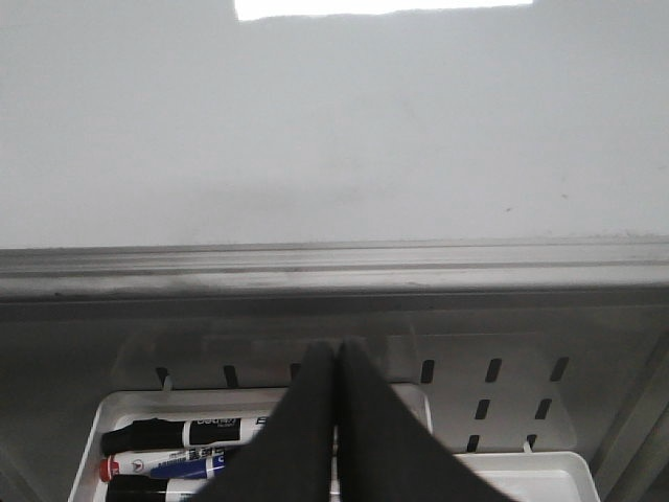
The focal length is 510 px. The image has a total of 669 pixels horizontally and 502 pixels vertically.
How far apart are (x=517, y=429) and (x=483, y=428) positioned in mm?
23

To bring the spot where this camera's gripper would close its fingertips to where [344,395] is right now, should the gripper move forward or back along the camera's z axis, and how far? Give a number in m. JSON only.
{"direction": "back", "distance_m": 0.027}

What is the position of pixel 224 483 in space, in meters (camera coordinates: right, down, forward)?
(-0.014, 0.030, 0.064)

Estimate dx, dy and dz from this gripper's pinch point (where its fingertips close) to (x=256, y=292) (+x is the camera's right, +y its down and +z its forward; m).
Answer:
(-0.032, -0.012, 0.079)

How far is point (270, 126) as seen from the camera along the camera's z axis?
0.665 ft

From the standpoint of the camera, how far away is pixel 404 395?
32.2 centimetres

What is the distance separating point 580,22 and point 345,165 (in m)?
0.107

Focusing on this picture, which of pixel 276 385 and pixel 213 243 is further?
pixel 276 385

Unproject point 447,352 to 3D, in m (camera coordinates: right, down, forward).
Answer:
(0.064, 0.066, 0.299)

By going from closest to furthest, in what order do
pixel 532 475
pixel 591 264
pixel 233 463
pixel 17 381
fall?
pixel 233 463
pixel 591 264
pixel 17 381
pixel 532 475

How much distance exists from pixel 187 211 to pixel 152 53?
0.065 metres

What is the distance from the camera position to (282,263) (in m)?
0.198

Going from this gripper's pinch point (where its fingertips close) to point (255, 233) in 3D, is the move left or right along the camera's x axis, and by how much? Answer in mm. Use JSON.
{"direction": "left", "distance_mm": 33}

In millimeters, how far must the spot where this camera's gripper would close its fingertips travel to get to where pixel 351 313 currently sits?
94

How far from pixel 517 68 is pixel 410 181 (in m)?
0.061

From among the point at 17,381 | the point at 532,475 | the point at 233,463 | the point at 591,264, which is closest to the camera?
the point at 233,463

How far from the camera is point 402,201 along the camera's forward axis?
0.653 ft

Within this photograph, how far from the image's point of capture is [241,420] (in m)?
0.303

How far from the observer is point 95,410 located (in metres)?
0.346

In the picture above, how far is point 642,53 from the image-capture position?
0.656ft

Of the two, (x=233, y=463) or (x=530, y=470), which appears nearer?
(x=233, y=463)

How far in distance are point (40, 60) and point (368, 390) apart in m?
0.197

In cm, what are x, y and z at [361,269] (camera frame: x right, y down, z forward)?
(0.9, 1.1, 19.6)

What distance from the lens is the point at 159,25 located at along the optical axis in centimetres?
20.6

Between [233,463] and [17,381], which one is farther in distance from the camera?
[17,381]

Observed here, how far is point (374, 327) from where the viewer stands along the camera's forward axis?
28.2cm

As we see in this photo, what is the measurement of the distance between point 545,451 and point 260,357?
8.54 inches
